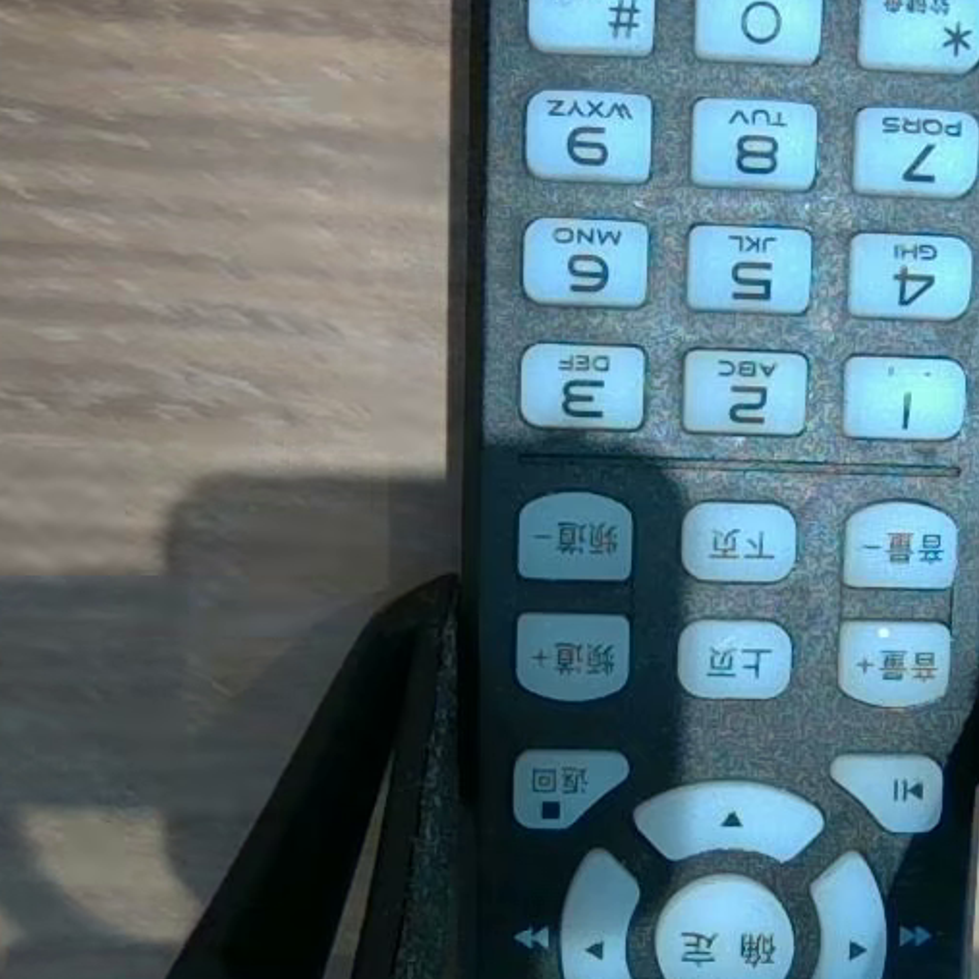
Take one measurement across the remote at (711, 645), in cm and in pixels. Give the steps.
True span ≈ 5.3 cm
Edge pixels: (465, 641), (978, 650)
Apparent span = √((978 − 465)² + (650 − 641)²) = 513 px
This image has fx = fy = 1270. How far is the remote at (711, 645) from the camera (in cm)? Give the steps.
Depth = focal length × true span ÷ apparent span = 1270 × 5.3 ÷ 513 = 13.1 cm
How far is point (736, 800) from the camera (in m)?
0.130
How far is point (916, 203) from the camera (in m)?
0.125
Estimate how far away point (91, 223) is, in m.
0.127
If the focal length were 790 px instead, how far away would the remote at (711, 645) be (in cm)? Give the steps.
Depth = focal length × true span ÷ apparent span = 790 × 5.3 ÷ 513 = 8.2 cm
